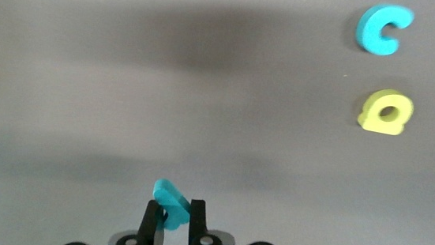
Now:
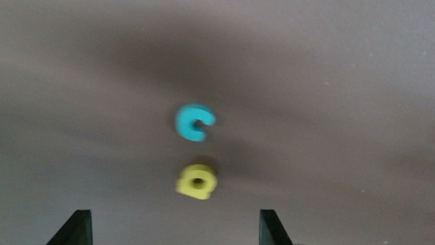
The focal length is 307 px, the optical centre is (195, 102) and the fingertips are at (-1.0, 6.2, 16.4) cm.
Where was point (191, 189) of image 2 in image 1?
[381, 122]
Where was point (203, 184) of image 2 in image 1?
[395, 114]
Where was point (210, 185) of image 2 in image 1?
[404, 113]
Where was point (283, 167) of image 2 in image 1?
out of view
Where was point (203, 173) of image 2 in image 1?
[394, 98]
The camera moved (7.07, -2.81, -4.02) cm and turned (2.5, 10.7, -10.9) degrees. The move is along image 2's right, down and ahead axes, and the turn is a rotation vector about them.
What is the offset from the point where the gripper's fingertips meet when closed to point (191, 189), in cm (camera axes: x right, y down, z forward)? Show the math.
Same point in image 1: (381, 122)
Lens distortion: small
Corrected for the turn = (381, 122) rotated by (-2.5, -10.7, 10.9) degrees = (303, 160)
Parallax in x = 303 - 191 = 112 px
Pixels from centre = 303 - 195 = 108 px
Depth = (focal length * move right - pixels from centre * move ahead) / parallax = (307 * 7.07 - 108 * (-4.02)) / 112 = (2170.49 - (-434.16)) / 112 = 2604.65 / 112 = 23.3 cm
Right of the camera = (x - centre x) * depth / focal length = (191 - 195) * 23.3 / 307 = -0.3 cm
Down from the camera = (y - centre y) * depth / focal length = (189 - 102) * 23.3 / 307 = 6.6 cm
From the fingertips = (right, down, depth) - fingertips = (-0.3, 6.6, 23.3) - (-1.0, 6.2, 16.4) = (0.7, 0.4, 6.9) cm
Between the fingers? no
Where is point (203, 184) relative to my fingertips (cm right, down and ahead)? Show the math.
Same point in image 1: (395, 114)
Lens distortion: small
Corrected for the turn = (395, 114) rotated by (-2.5, -10.7, 10.9) degrees = (316, 155)
Parallax in x = 316 - 203 = 113 px
Pixels from centre = 316 - 195 = 121 px
Depth = (focal length * move right - pixels from centre * move ahead) / parallax = (307 * 7.07 - 121 * (-4.02)) / 113 = (2170.49 - (-486.42)) / 113 = 2656.91 / 113 = 23.5 cm
Right of the camera = (x - centre x) * depth / focal length = (203 - 195) * 23.5 / 307 = 0.6 cm
Down from the camera = (y - centre y) * depth / focal length = (184 - 102) * 23.5 / 307 = 6.3 cm
From the fingertips = (right, down, depth) - fingertips = (0.6, 6.3, 23.5) - (-1.0, 6.2, 16.4) = (1.6, 0.1, 7.1) cm
Between the fingers? no
